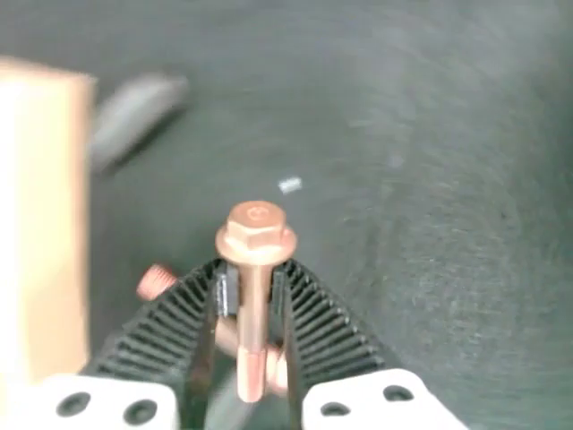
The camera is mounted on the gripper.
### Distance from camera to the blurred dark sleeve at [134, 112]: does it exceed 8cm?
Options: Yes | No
Yes

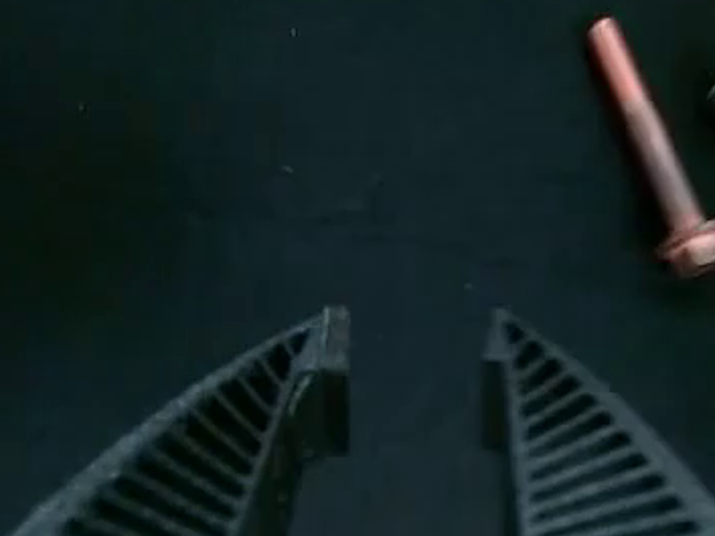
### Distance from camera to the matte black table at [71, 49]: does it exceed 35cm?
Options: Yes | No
No

